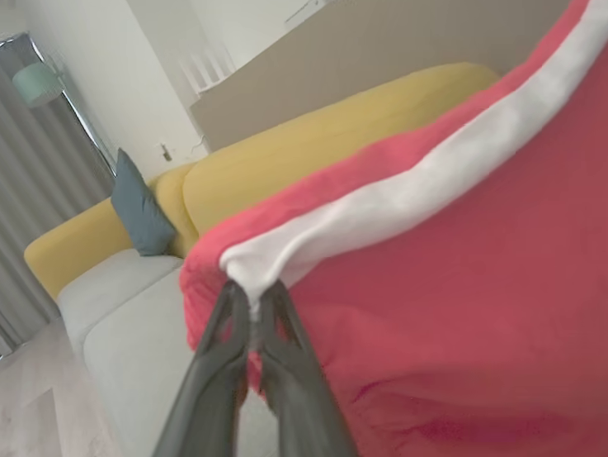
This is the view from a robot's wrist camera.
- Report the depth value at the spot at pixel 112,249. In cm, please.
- ~248.2 cm
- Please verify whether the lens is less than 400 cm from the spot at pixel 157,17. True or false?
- true
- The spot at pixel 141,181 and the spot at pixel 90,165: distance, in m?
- ~1.911 m
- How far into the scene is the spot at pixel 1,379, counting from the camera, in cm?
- ~233.8 cm
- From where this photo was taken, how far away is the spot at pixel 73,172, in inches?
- ~126.2 in
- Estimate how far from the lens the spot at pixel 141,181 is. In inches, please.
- ~68.9 in
